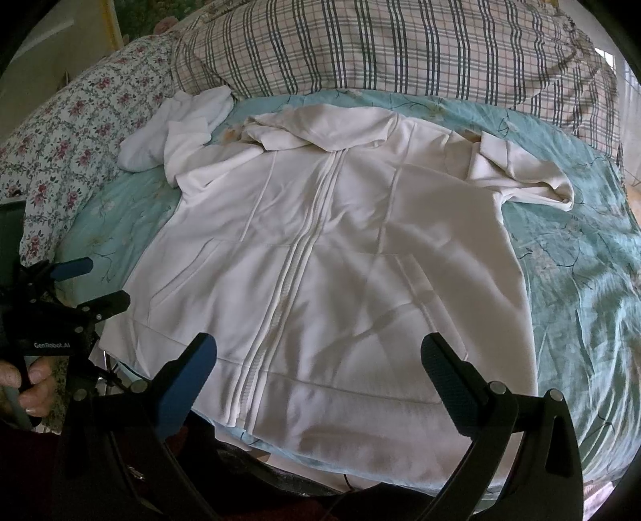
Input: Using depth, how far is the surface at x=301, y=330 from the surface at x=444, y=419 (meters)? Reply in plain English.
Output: The estimated distance from the surface at x=444, y=419 to the surface at x=301, y=330 is 0.145 meters.
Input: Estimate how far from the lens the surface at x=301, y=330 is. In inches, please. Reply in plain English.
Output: From where the picture was taken, the surface at x=301, y=330 is about 8.7 inches away.
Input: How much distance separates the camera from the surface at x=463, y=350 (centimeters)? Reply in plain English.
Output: Along the camera's viewing axis, the surface at x=463, y=350 is 16.4 centimeters out.
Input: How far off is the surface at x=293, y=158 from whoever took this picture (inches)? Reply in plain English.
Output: The distance from the camera to the surface at x=293, y=158 is 16.0 inches.
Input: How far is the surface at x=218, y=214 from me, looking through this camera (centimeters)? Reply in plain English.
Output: The estimated depth of the surface at x=218, y=214 from the camera is 35.2 centimeters.
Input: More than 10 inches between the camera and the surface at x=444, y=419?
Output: No
